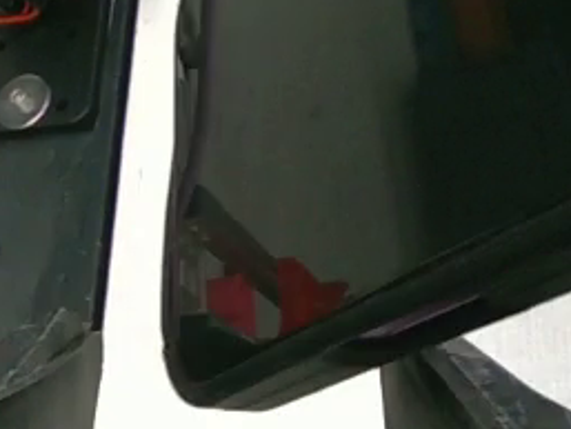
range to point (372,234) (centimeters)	9.5
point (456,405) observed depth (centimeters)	10.3
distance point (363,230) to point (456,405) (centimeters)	2.2
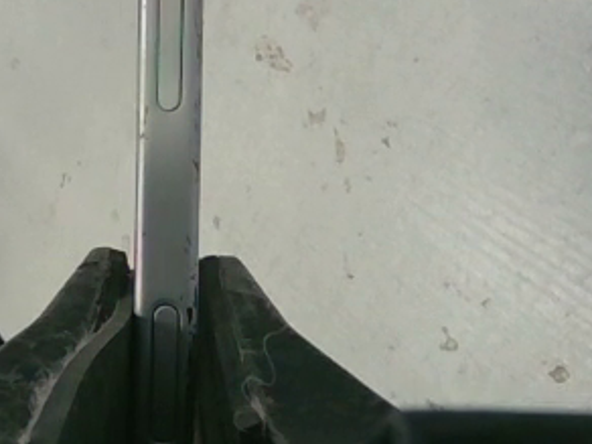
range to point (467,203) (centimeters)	29.5
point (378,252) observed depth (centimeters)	31.9
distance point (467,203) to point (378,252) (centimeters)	3.9
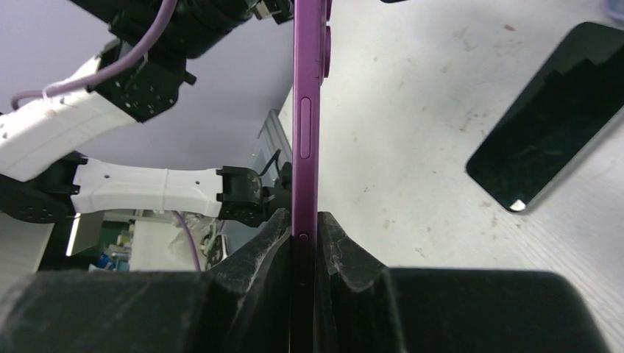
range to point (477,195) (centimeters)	29.9
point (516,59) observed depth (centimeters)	28.8
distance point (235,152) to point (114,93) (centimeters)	54.3
